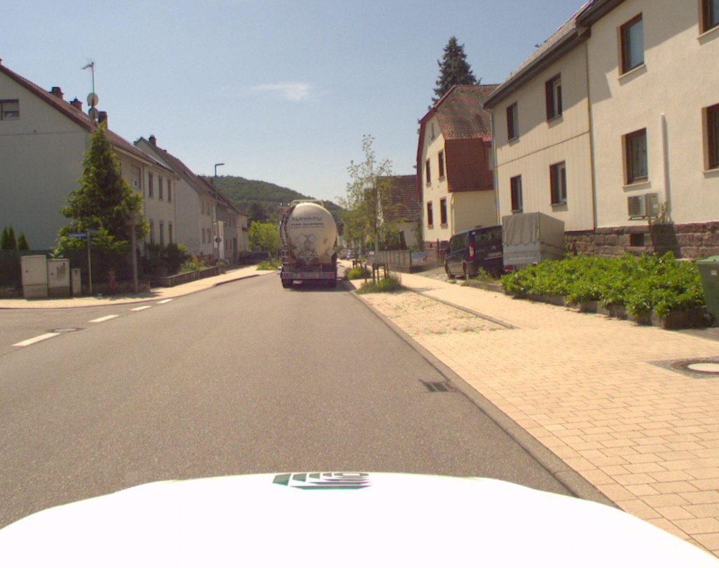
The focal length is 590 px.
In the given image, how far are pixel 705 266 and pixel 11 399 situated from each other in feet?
32.1

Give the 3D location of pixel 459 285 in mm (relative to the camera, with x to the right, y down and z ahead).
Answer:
(3496, 6, 21657)

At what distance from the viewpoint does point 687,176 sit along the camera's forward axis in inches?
533

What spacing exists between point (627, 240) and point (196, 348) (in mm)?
11974

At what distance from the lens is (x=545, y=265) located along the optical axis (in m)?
16.2

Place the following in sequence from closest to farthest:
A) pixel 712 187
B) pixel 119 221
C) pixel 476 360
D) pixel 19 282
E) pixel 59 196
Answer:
pixel 476 360, pixel 712 187, pixel 19 282, pixel 119 221, pixel 59 196

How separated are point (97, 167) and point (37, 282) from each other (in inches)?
226

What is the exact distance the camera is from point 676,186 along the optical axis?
1401cm

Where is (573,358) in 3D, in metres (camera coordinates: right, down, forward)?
(2.63, 0.90, 7.70)

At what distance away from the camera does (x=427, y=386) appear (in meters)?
6.78

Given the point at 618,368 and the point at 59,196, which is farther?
the point at 59,196

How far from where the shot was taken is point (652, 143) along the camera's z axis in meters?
14.7

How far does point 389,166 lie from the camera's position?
22.0 metres

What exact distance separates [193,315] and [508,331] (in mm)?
7967

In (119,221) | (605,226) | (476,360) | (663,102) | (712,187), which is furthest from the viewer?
(119,221)

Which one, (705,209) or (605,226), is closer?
(705,209)

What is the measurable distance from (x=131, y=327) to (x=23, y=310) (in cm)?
701

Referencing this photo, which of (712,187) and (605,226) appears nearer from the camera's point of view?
(712,187)

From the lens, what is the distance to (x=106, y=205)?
23118 millimetres

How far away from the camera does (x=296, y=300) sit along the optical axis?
1910 cm

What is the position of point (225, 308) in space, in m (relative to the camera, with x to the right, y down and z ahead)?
(-3.79, 0.67, 16.12)

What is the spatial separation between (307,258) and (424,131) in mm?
19066

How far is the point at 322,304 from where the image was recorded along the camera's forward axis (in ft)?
56.7
